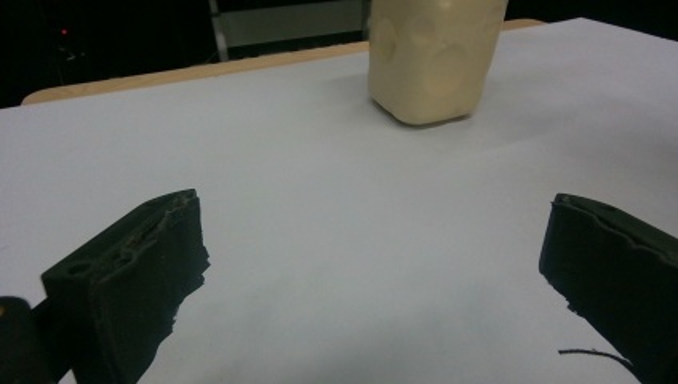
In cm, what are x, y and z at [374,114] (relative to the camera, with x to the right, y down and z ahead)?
(3.2, -7.1, 31.4)

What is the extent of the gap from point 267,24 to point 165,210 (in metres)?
1.718

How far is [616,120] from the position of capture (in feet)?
1.008

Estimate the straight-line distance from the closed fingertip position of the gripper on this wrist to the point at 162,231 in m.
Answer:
0.062

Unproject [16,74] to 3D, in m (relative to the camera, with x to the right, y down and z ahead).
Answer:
(-1.008, -0.370, 1.080)

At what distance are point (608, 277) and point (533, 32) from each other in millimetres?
551

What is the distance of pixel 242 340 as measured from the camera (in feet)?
0.502

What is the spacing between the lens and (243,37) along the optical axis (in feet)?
5.182

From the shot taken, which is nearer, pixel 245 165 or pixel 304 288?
pixel 304 288

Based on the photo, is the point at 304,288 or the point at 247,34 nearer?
the point at 304,288

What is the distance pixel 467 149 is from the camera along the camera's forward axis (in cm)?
27.0

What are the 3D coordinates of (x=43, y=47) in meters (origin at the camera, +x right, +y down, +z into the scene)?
(-0.945, -0.465, 1.104)

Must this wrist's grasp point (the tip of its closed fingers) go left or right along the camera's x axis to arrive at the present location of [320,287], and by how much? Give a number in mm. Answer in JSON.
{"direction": "left", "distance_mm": 19}

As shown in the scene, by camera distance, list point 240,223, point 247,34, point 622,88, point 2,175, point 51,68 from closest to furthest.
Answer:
1. point 240,223
2. point 2,175
3. point 622,88
4. point 51,68
5. point 247,34

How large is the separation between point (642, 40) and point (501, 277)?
51.4 cm

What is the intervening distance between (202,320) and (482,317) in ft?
0.427

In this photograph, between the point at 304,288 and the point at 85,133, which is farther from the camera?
the point at 85,133

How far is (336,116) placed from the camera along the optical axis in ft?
1.018

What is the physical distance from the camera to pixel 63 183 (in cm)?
23.5

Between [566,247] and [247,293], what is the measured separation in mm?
138

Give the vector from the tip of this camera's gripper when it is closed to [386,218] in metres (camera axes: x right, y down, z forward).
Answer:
(0.019, 0.008, 0.098)

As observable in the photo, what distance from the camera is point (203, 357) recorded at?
147 millimetres

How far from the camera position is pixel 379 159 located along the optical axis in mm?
260

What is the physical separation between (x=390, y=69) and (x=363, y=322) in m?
0.200

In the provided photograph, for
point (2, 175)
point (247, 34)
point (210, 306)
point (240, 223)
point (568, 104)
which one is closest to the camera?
point (210, 306)

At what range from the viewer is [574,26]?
1.732ft

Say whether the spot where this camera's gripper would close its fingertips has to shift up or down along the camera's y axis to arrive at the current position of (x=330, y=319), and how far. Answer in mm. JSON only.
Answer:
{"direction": "down", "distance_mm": 51}
